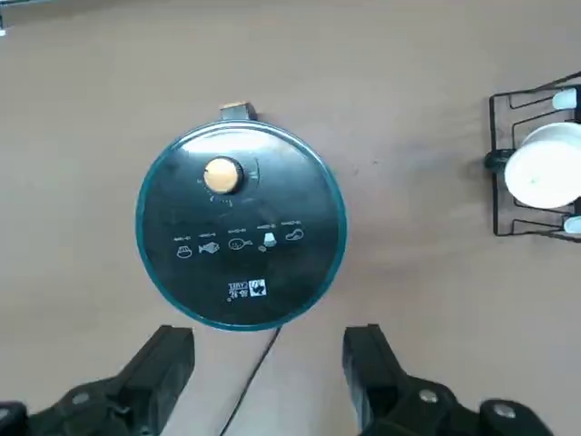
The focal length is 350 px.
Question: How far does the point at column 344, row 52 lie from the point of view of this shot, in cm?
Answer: 56.2 centimeters

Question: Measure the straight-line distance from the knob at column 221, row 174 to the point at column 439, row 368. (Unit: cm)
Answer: 53.7 centimeters

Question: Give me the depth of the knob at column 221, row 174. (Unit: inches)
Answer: 12.5 inches

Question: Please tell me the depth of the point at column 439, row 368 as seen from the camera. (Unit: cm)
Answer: 62.0 centimeters

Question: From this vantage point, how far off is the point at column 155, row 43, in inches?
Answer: 22.8 inches

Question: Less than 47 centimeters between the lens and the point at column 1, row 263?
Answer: No

